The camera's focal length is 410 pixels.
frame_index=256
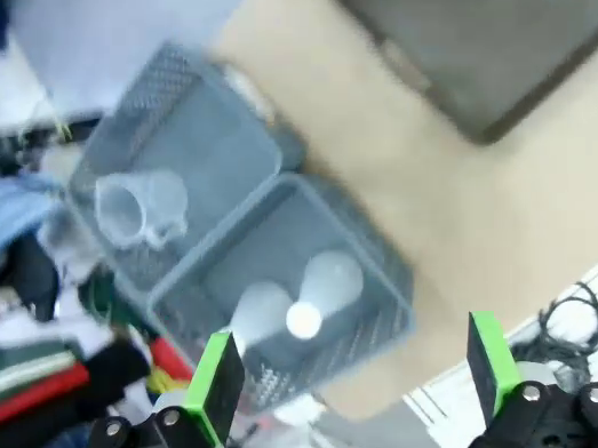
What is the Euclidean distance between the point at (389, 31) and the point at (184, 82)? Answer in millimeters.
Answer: approx. 292 millimetres
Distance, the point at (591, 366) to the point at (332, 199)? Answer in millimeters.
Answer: approx. 598 millimetres
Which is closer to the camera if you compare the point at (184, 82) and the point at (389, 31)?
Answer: the point at (389, 31)
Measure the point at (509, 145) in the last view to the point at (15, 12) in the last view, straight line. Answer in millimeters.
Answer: approx. 2819 millimetres
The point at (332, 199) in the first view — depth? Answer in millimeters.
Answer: approx. 472 millimetres
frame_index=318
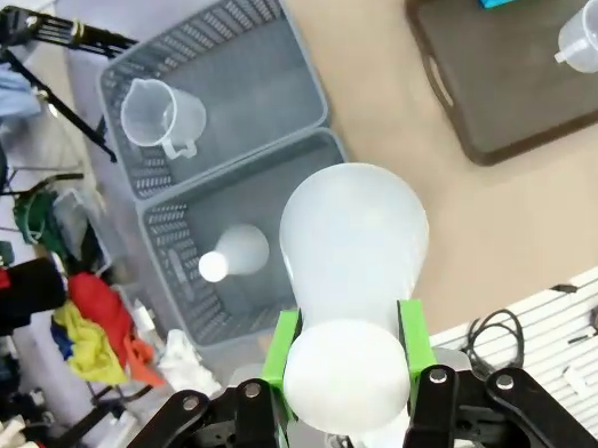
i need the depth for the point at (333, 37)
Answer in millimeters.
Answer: approx. 602 millimetres
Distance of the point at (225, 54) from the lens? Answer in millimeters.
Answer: approx. 632 millimetres
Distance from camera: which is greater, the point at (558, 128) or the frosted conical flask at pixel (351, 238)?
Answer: the point at (558, 128)
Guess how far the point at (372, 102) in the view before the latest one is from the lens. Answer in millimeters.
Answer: approx. 512 millimetres
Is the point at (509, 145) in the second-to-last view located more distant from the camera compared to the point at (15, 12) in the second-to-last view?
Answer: no
